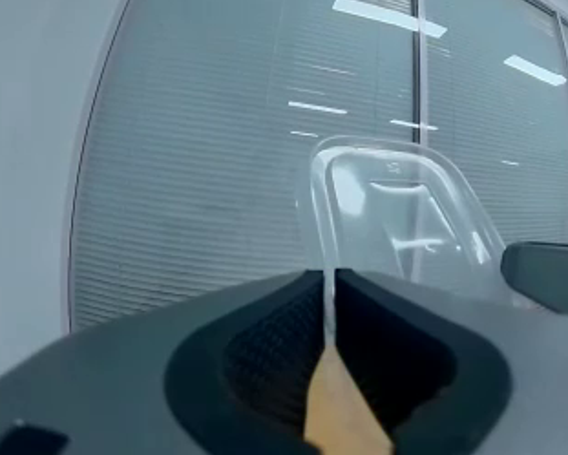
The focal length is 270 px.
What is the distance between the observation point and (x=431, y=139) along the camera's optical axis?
0.85 meters

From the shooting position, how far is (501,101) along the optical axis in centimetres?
85.9

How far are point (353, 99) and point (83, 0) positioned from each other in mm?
975

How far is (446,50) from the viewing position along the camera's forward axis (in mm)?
799

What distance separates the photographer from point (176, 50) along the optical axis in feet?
2.33

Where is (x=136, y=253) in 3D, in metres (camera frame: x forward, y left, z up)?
(0.792, 0.425, -0.089)

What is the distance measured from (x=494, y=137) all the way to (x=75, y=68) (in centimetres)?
152.3

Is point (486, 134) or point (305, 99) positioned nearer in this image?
point (305, 99)

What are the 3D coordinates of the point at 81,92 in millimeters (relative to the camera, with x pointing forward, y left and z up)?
(669, 617, 351)

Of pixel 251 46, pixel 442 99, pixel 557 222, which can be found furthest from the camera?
pixel 557 222

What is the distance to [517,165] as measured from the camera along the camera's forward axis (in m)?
0.91

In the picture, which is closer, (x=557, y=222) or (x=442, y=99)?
(x=442, y=99)

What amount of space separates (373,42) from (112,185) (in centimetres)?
96.8

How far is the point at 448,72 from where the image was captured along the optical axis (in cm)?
81.5

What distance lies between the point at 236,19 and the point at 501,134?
1.13 m

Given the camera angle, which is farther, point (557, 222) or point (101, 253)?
point (557, 222)

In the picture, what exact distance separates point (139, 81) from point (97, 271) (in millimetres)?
576

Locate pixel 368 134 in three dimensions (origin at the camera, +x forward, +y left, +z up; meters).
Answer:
(0.822, -0.270, 0.293)

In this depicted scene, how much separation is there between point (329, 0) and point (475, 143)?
78.5 centimetres

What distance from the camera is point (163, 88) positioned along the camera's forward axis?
0.73 meters

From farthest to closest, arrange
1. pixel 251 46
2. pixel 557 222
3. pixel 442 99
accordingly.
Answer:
pixel 557 222
pixel 442 99
pixel 251 46

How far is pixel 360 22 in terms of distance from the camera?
755mm

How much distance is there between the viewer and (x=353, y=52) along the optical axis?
2.528 feet
